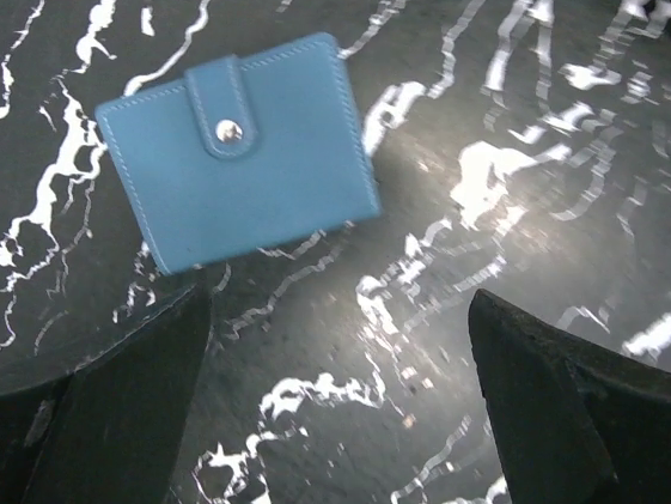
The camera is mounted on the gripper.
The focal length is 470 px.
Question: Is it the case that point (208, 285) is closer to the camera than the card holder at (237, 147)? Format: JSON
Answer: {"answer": false}

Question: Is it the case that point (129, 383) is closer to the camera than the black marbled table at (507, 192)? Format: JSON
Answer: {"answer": true}

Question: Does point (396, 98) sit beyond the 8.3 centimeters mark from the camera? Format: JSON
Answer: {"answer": true}

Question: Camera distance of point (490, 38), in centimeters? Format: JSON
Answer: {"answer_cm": 20.1}

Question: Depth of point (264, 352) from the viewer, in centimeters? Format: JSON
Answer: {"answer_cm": 23.9}

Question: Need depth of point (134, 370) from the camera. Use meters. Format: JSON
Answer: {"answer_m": 0.098}

